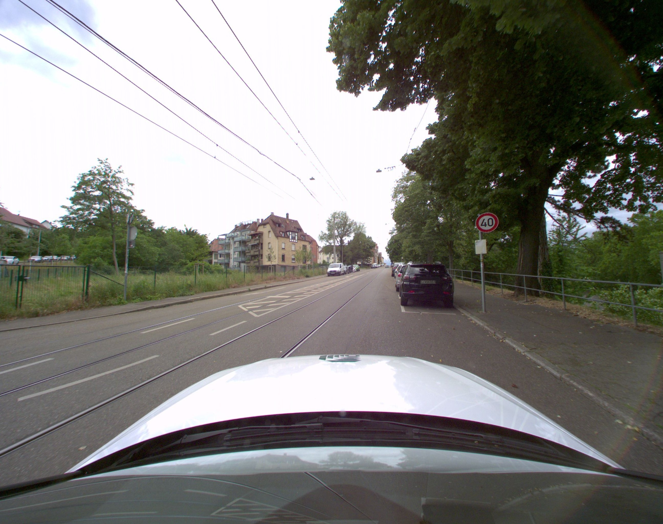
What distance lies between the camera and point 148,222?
178ft

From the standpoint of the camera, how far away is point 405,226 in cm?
2635

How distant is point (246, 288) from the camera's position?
55.1 feet

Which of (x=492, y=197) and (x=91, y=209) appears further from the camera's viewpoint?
(x=91, y=209)

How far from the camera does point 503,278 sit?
1088 cm

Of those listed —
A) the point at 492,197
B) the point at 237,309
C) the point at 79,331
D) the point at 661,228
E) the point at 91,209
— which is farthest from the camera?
the point at 661,228

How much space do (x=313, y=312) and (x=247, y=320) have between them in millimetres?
1997

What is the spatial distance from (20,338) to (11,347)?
990 millimetres

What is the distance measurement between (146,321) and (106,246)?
2074 inches

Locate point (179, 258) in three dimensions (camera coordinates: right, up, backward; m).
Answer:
(-33.66, 0.55, -53.48)

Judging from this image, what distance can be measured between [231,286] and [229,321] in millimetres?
10883

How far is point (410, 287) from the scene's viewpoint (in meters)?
8.48

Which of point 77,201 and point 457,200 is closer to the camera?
point 457,200

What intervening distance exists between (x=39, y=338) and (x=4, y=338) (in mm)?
721

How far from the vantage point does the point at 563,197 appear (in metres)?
11.7

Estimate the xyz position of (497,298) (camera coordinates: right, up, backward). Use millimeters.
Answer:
(6362, -1479, -9784)

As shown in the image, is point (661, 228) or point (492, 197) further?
point (661, 228)

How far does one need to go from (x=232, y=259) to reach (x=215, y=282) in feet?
215

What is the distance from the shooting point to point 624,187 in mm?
9829

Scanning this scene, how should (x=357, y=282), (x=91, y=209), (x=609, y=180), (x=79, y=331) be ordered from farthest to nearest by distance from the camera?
(x=91, y=209)
(x=357, y=282)
(x=609, y=180)
(x=79, y=331)

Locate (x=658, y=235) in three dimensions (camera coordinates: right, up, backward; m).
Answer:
(54.20, 4.14, -41.71)

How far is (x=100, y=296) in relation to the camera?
31.9 feet

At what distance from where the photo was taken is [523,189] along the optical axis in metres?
9.45
